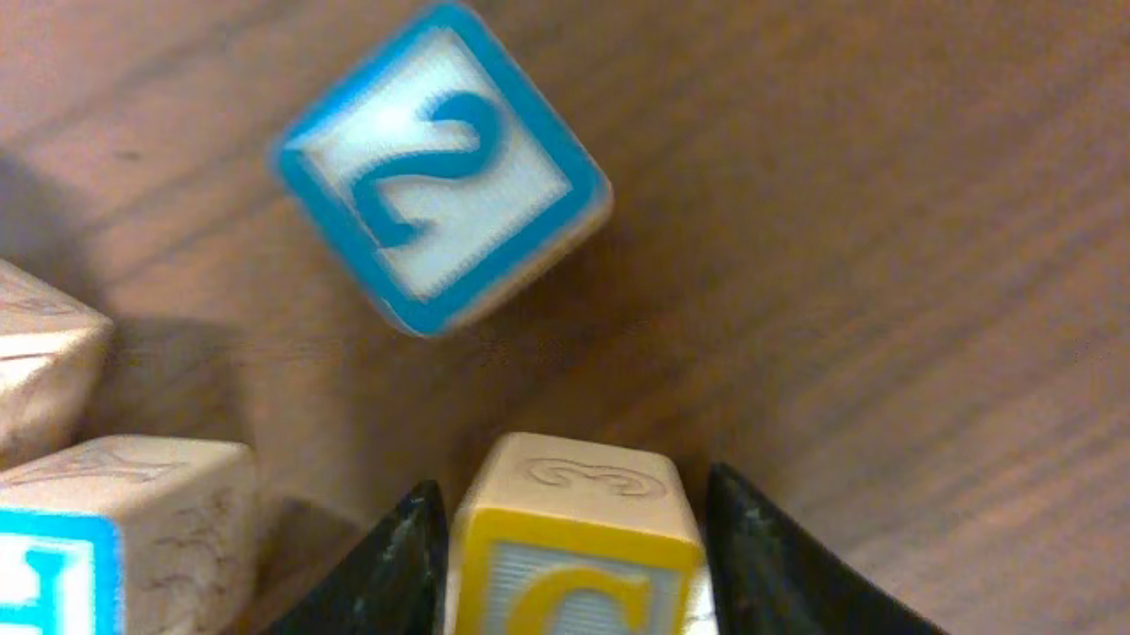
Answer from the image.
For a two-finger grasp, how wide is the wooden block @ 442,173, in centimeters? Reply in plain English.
It's about 3.0 centimetres across.
